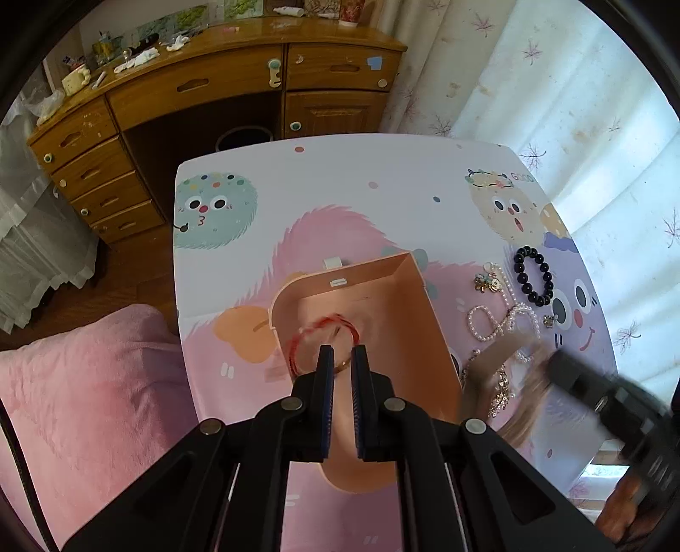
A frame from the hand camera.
Pixel (x=514, y=392) closer than 0.1 m to the lens? Answer yes or no.
=> no
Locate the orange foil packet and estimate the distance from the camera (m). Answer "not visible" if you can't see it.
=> not visible
Quick one: depth of the peach jewelry box at pixel (x=421, y=323)? Answer "not visible" if you can't see it.
=> 0.226 m
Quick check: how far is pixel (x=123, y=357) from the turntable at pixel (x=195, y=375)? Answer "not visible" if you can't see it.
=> not visible
Compare the depth of pixel (x=310, y=407) and pixel (x=451, y=345). Which is farther?
=> pixel (x=451, y=345)
Locate a cartoon-printed table with one point. Answer "not visible" if you can't see it.
=> (x=340, y=178)
